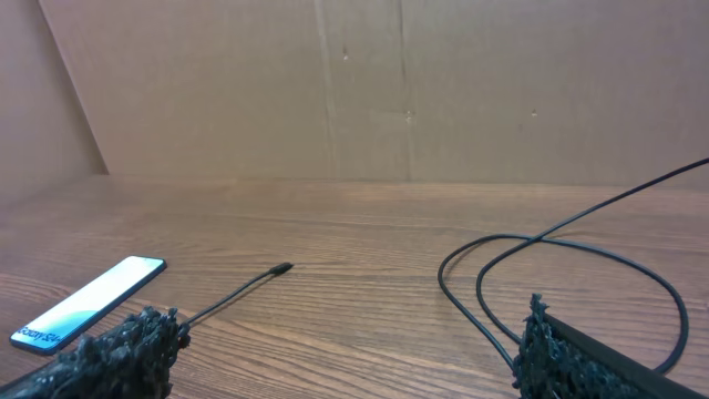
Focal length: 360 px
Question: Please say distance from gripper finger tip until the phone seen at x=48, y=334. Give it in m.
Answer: ~0.450 meters

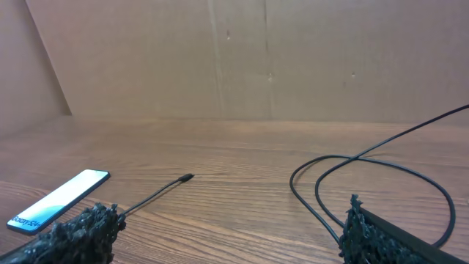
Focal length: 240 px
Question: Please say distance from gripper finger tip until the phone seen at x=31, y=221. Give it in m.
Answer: ~0.450 meters

